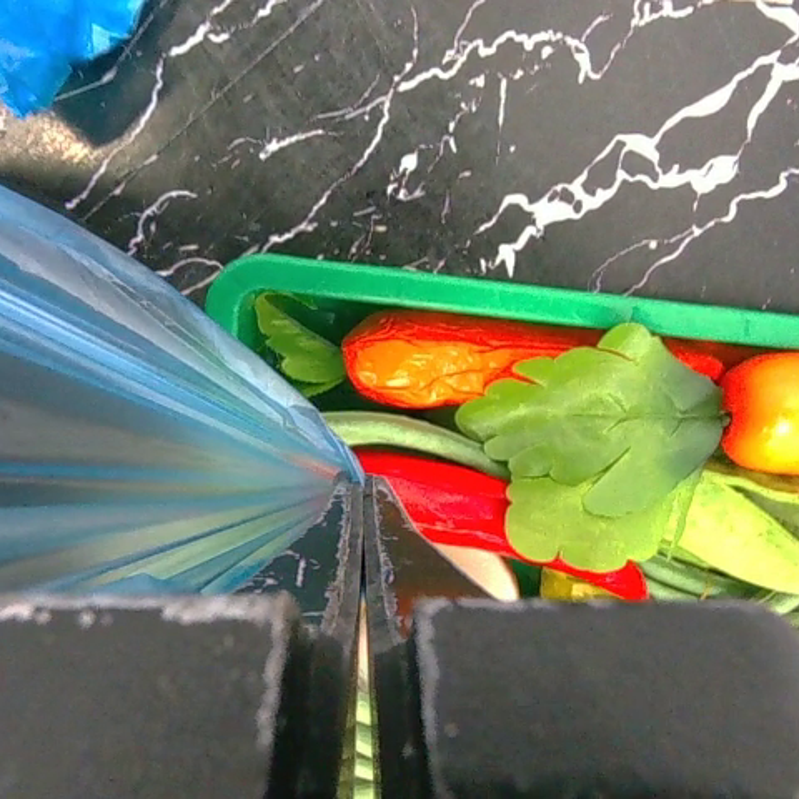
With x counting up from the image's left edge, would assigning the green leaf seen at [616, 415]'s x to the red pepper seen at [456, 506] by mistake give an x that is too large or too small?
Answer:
too large
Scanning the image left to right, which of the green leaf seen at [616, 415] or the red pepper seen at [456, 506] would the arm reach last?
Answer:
the green leaf
